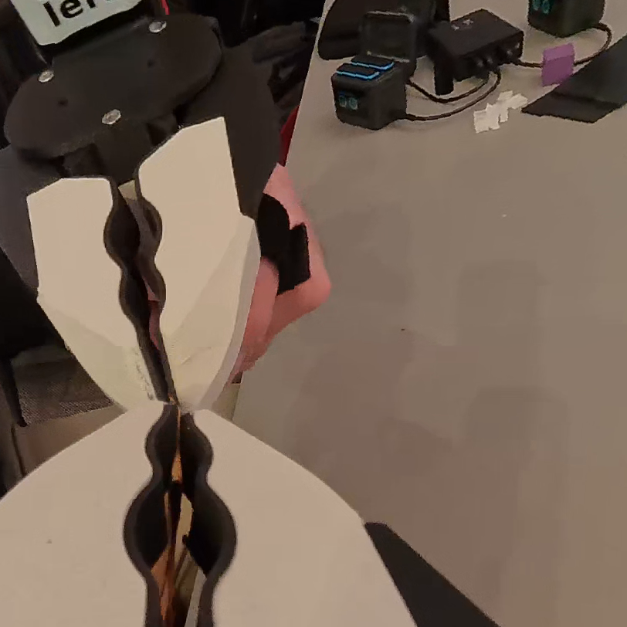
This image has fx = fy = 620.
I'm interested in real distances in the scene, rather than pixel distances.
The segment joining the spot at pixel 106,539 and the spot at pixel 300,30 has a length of 247.6 cm.
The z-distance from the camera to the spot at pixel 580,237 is 55.0 cm.
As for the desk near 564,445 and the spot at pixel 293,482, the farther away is the desk near 564,445.
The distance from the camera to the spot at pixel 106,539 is 8.0 cm.
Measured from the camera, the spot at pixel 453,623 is 7.6 cm away.
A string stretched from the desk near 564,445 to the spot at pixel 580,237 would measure 20.6 cm.
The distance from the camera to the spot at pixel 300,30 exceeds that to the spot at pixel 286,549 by 229.9 cm.
